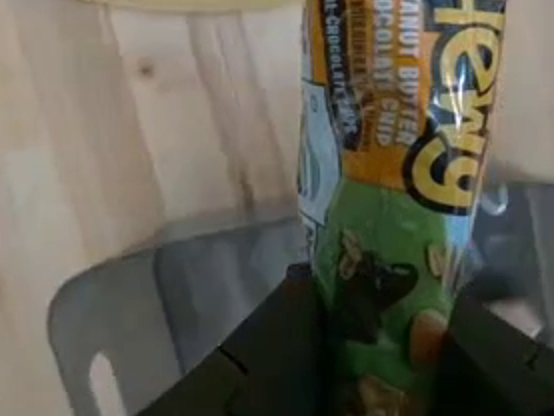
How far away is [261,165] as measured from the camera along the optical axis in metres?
0.29

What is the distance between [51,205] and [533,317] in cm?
22.6

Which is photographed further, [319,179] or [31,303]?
[31,303]

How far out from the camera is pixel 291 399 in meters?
0.07

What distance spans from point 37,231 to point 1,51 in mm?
84

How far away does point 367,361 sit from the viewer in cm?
7.9

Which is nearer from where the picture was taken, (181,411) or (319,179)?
(181,411)

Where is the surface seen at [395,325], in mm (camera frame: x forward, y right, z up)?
(78, 14, -14)

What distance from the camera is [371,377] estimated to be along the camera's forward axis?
79 mm

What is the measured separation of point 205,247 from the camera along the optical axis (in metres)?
0.30

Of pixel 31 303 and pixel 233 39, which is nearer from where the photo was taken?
pixel 233 39

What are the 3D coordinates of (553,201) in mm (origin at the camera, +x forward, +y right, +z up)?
(276, 120, 3)

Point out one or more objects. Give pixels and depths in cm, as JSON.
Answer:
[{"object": "green-and-orange Chewy bar", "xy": [419, 71], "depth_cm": 7.2}]

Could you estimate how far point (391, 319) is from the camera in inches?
3.08

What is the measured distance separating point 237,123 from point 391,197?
217mm

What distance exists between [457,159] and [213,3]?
22.2cm

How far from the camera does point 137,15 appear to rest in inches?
11.07

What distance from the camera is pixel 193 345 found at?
31.6cm
